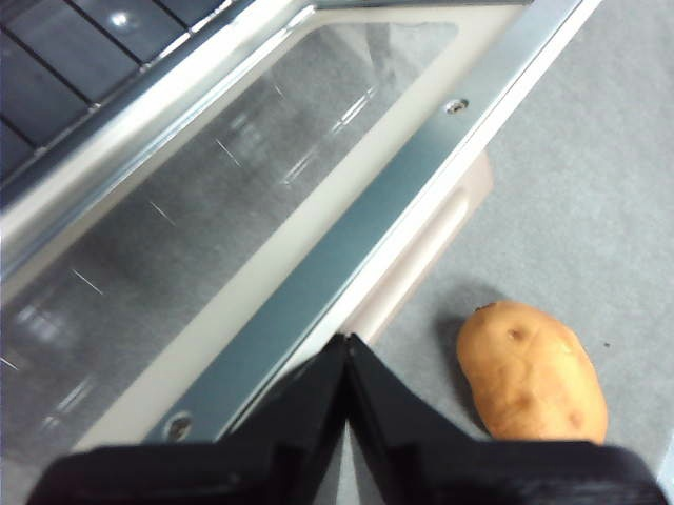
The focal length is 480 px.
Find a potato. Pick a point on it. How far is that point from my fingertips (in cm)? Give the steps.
Where the fingertips would meet: pixel (348, 367), depth: about 12.3 cm
Potato: pixel (528, 367), depth: about 25.0 cm
Forward = object depth - fingertip depth = 25.0 - 12.3 = 12.7 cm
Right of the fingertips: about 9.4 cm
Down from the fingertips: about 3.0 cm
Straight-line distance = sqrt(forward^2 + right^2 + down^2) = sqrt(12.7^2 + 9.4^2 + 3.0^2) = 16.1 cm
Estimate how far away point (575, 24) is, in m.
0.14
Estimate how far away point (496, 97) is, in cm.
13.3
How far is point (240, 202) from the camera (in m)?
0.27
